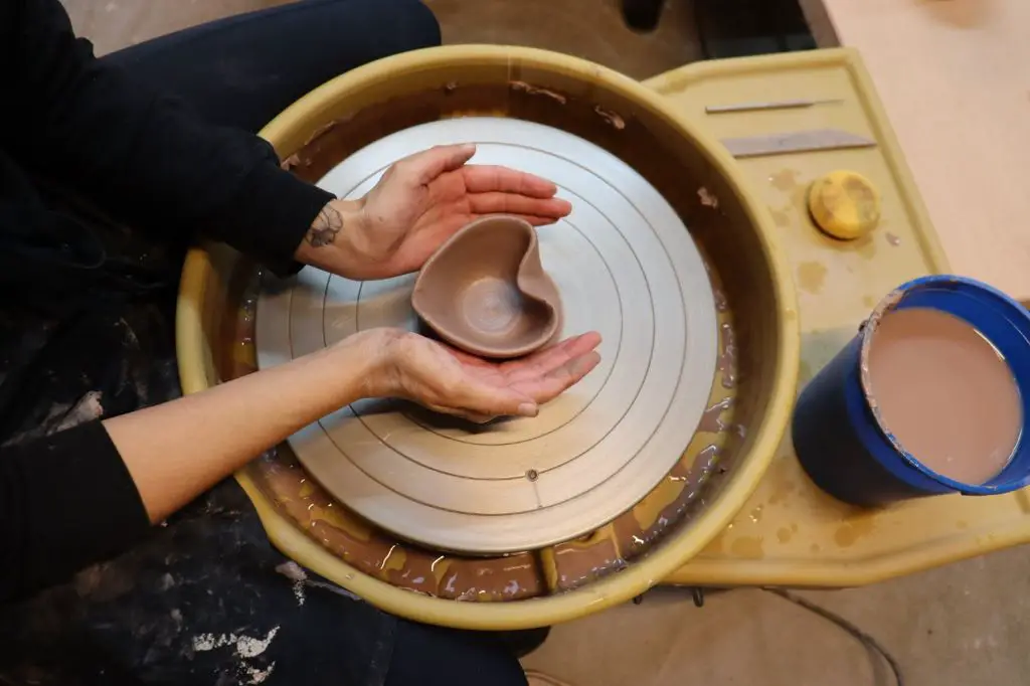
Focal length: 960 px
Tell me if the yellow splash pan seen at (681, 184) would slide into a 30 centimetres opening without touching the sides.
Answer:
No
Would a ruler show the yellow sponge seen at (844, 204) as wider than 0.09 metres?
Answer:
No
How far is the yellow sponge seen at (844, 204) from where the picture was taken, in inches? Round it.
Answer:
30
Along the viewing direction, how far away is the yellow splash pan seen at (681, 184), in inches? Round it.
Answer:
32
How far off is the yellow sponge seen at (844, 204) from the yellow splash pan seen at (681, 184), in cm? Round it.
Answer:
13
